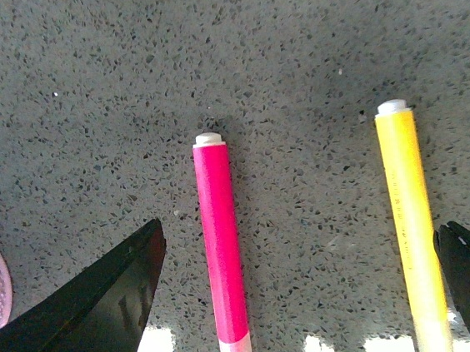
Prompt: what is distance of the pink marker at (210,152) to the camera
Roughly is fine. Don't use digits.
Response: six inches

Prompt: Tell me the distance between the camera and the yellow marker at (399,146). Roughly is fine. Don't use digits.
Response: five inches

